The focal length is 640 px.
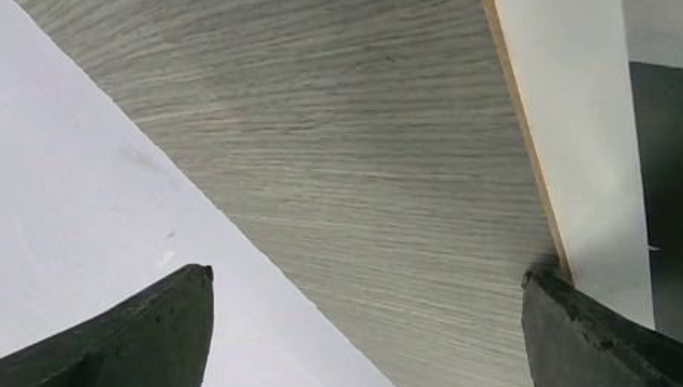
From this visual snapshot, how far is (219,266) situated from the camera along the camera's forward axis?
34.3 centimetres

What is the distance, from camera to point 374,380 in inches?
16.53

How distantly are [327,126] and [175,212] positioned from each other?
0.651ft

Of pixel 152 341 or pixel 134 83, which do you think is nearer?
pixel 152 341

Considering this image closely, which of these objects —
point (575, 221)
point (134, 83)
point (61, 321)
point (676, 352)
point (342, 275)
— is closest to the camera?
point (676, 352)

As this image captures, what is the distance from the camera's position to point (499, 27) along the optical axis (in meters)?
0.093

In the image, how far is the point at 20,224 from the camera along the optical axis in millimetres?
281

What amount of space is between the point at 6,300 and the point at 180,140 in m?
0.135

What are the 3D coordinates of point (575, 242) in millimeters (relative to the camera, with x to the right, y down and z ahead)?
(46, 10, 123)

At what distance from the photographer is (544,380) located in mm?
128

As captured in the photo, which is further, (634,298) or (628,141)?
(634,298)

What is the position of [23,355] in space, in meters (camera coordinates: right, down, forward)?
(-0.044, 0.022, 0.091)

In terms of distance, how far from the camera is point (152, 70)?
0.173 m

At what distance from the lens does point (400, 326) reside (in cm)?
22.9

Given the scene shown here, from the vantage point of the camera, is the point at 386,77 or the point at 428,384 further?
the point at 428,384

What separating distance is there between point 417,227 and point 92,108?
0.196m

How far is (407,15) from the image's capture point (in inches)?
4.04

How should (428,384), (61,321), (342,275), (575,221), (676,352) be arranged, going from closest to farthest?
(676,352), (575,221), (342,275), (428,384), (61,321)

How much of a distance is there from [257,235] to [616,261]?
14.0cm

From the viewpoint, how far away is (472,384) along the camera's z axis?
0.233 meters

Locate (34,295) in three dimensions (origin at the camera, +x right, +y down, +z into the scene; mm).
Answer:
(-133, 45, 286)

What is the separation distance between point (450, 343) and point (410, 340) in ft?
0.076

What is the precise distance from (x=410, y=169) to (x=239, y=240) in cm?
22.3
